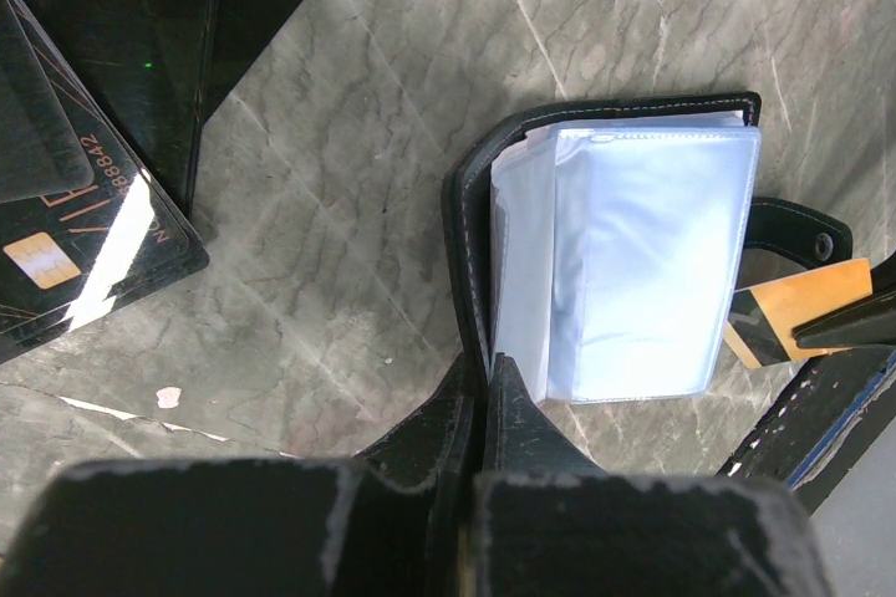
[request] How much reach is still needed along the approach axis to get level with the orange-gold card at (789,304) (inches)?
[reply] 1.7
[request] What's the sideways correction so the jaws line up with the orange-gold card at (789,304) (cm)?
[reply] 10.7 to the right
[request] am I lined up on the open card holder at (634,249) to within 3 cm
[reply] no
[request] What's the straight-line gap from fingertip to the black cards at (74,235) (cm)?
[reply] 9.9
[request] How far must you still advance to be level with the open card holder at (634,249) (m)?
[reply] 0.038
